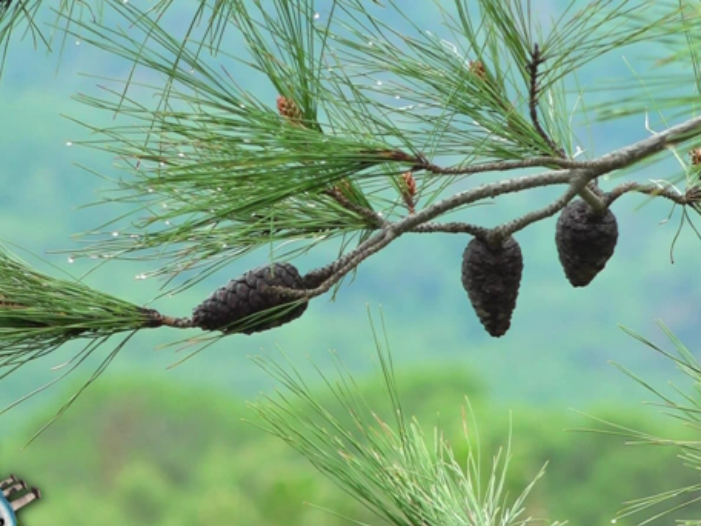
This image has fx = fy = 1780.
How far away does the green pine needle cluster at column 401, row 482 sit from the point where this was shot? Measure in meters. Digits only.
1.235
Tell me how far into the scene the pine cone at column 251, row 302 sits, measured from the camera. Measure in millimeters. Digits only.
1022
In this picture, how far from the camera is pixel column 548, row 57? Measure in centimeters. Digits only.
107.4
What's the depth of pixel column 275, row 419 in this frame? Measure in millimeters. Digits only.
1175
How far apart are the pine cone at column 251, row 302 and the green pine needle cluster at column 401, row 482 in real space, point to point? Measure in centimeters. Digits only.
26.2
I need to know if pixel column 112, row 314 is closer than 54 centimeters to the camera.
no
